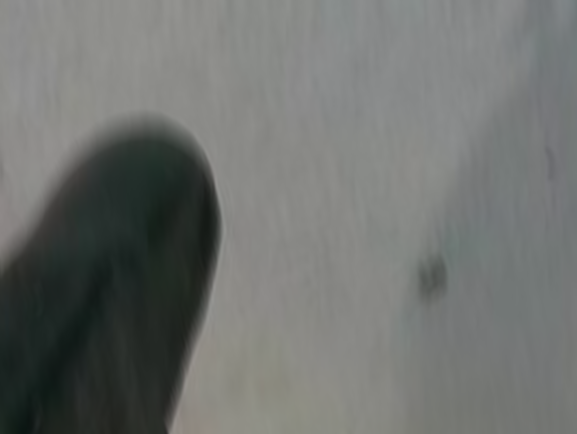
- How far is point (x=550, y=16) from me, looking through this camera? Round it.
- About 19 cm.
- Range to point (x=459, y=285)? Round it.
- About 21 cm.
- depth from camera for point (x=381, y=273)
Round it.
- About 21 cm.
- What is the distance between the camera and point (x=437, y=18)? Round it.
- About 19 cm.
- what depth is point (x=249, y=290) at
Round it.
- About 21 cm.
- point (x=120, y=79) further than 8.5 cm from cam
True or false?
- True.
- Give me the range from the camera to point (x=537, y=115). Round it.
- About 20 cm.
